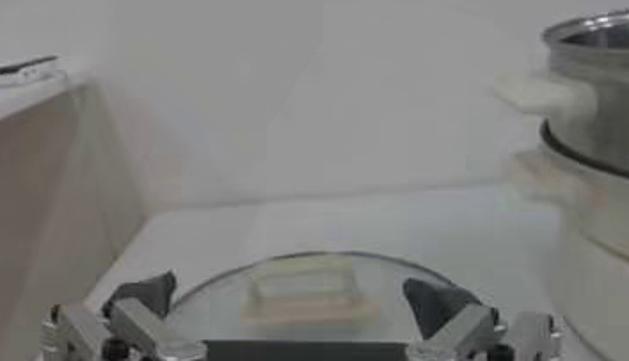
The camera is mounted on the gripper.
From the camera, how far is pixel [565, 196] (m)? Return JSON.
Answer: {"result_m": 0.386}
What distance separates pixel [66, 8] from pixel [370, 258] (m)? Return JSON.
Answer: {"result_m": 0.496}
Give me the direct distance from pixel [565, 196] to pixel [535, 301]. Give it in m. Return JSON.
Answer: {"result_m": 0.157}
